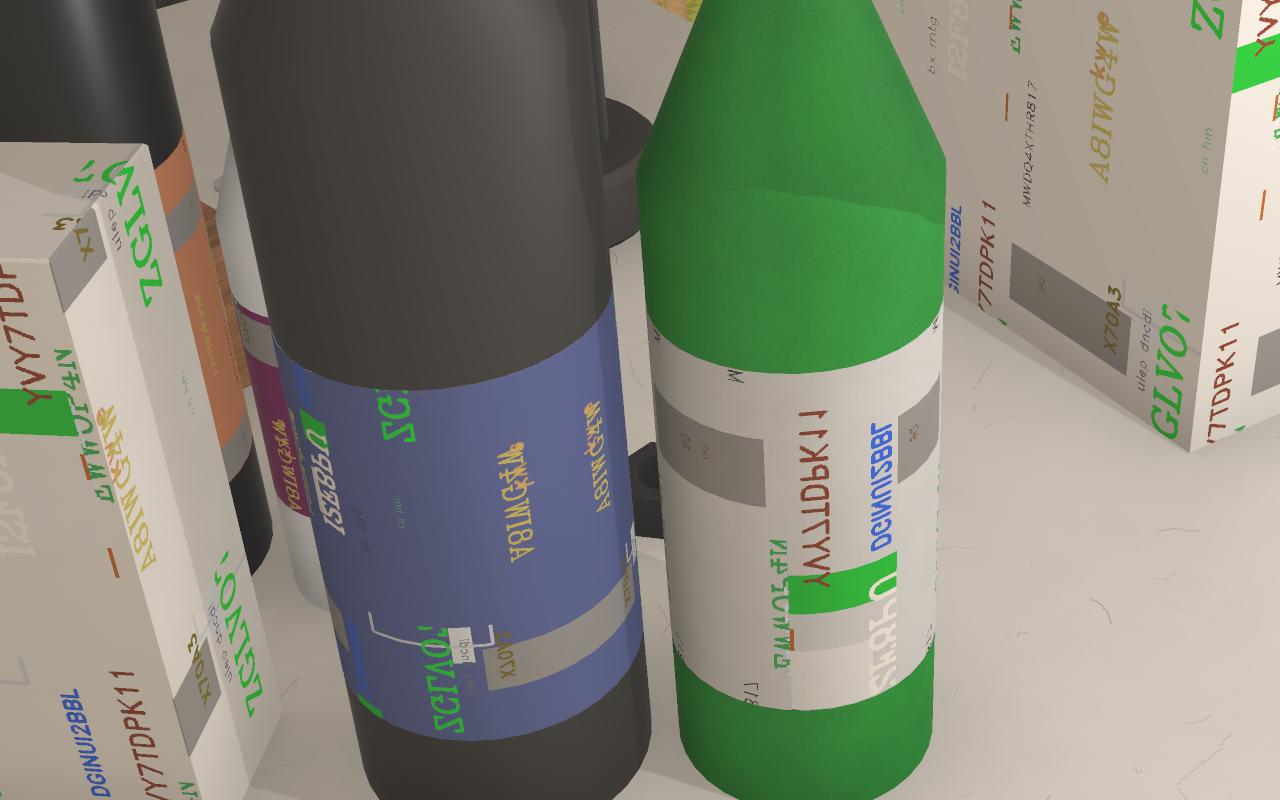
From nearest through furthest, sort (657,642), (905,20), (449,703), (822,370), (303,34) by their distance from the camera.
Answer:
1. (303,34)
2. (822,370)
3. (449,703)
4. (657,642)
5. (905,20)

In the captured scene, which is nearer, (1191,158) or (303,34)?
(303,34)

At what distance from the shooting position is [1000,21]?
2.220ft

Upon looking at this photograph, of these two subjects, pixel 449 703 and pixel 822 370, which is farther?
pixel 449 703

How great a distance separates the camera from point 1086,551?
24.55 inches

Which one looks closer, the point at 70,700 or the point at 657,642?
the point at 70,700

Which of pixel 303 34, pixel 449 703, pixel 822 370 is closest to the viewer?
pixel 303 34

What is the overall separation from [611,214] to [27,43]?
0.33m

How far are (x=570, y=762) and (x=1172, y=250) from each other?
272mm

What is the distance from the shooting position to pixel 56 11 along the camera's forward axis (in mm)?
512

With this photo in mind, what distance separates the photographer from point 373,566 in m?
0.49

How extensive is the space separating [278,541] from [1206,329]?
0.33 m

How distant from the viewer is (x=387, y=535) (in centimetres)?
47.7

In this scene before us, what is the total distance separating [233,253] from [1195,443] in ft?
1.10

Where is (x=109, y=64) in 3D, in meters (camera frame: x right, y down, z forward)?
(-0.149, -0.094, 0.530)

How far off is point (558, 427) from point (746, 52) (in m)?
0.10

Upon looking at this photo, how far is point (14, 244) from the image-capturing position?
0.44 meters

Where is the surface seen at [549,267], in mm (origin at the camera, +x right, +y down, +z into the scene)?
(-21, -31, 445)

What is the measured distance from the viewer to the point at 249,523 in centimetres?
63.7

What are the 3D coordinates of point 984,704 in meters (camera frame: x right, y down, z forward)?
(0.104, 0.092, 0.568)

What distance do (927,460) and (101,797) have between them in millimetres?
250

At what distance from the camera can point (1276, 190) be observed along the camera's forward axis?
2.028ft

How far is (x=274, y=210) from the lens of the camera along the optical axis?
43.5 cm
